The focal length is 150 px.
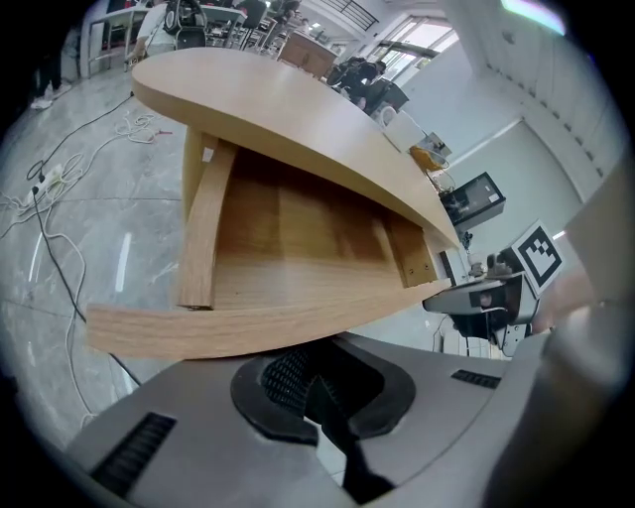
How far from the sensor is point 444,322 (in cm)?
127.5

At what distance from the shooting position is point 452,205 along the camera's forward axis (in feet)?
4.622

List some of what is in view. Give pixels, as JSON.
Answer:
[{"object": "coffee table", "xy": [299, 118]}, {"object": "pulled-out pale wooden drawer", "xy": [287, 257]}]

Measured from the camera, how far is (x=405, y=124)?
0.300 meters

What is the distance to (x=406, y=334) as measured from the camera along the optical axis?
832mm
